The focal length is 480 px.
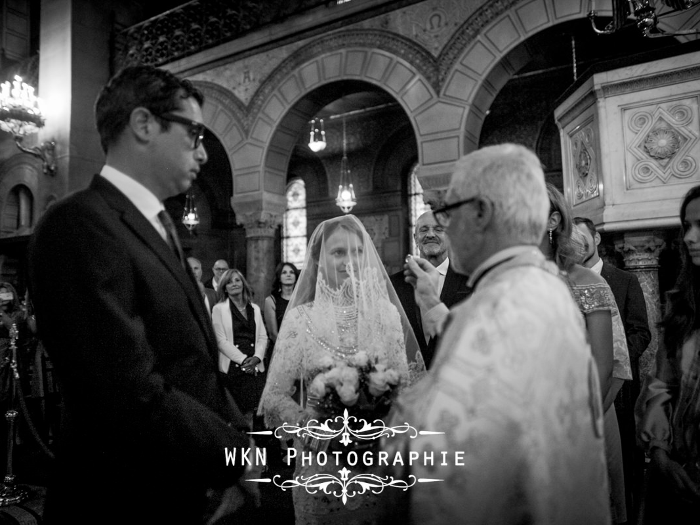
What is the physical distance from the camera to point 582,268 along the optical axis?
2.21m

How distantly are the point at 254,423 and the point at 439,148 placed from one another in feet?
12.8

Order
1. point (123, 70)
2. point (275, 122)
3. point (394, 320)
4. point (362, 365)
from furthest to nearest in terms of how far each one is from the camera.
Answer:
point (275, 122), point (394, 320), point (362, 365), point (123, 70)

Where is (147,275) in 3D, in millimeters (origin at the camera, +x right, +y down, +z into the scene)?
(-463, 29, 1101)

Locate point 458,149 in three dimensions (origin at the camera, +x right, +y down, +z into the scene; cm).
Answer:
(133, -139, 598)

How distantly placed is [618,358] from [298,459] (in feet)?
5.72

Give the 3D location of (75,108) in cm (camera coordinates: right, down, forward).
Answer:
(-480, -269, 838)

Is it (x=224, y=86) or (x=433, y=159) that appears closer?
(x=433, y=159)

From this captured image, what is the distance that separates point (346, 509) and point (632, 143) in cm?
323

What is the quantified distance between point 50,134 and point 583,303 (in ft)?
30.6

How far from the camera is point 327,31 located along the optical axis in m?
6.96

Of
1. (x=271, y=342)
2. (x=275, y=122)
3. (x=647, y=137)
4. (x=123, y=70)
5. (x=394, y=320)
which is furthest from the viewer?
(x=275, y=122)

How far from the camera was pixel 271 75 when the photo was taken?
7.40 metres

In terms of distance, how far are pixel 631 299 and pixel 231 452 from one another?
303cm

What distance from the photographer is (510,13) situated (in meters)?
5.68

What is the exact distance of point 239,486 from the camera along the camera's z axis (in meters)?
1.14

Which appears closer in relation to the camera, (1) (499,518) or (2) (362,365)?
(1) (499,518)

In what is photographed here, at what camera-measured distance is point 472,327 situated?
99 cm

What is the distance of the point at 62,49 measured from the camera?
27.9 ft

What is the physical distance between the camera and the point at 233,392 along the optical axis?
4.55 metres

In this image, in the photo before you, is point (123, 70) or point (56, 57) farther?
point (56, 57)

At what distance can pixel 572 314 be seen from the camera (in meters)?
1.08

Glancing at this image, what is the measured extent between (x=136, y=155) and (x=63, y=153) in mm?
8457
